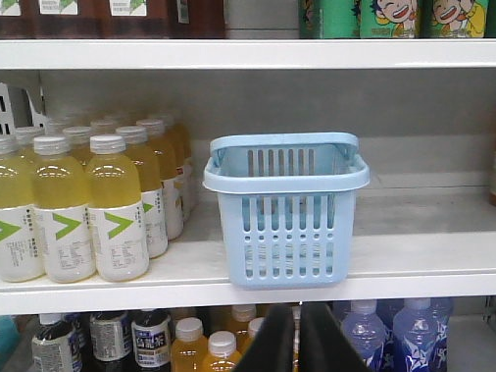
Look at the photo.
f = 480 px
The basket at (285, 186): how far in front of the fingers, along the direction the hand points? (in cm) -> 41.4
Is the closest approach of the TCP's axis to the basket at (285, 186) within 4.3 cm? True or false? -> false
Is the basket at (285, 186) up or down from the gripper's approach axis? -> down
